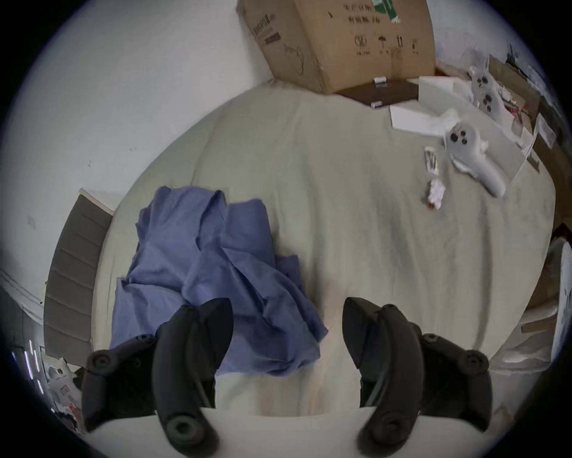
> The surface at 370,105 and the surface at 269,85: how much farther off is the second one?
About 32.8 cm.
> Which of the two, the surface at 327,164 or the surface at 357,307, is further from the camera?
The surface at 327,164 is the farther one.
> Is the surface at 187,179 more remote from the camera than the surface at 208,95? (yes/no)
no
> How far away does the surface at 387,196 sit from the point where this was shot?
18.0 cm.
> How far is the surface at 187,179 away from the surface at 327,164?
About 36.3 cm, straight-line.
